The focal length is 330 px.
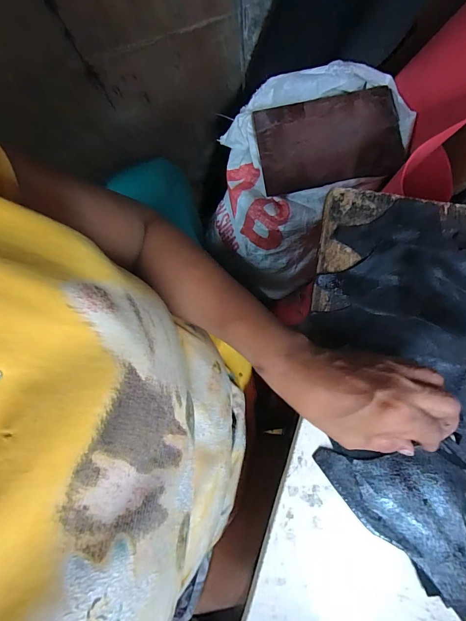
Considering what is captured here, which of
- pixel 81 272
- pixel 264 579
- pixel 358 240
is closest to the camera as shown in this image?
pixel 81 272

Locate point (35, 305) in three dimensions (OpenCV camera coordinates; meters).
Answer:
(-0.096, -0.004, 0.175)

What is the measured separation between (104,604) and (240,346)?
6.53 inches

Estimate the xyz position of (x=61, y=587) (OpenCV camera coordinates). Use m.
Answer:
(-0.070, 0.115, 0.158)

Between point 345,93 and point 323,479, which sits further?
point 345,93

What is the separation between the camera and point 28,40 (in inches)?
22.69

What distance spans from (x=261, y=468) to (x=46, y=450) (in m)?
0.291

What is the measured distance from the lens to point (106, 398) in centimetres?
18.0

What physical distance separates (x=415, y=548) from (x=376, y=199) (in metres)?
0.318

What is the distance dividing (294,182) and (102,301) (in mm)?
564

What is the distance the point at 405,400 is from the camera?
0.706ft

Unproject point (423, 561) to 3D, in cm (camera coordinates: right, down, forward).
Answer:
(14.8, 19.0, 25.4)

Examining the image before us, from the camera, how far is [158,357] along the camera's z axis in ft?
0.689

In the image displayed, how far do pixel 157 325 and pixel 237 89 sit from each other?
2.894 ft

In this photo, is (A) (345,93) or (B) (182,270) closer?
(B) (182,270)

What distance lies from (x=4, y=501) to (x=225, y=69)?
936mm

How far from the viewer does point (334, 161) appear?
642mm

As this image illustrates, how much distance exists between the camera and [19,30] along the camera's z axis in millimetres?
558

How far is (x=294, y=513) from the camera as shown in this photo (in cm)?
27.6

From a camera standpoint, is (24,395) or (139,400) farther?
(139,400)

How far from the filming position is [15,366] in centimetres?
17.1

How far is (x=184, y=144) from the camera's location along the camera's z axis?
3.265 ft

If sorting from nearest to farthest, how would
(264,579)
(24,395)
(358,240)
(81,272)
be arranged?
(24,395) < (81,272) < (264,579) < (358,240)
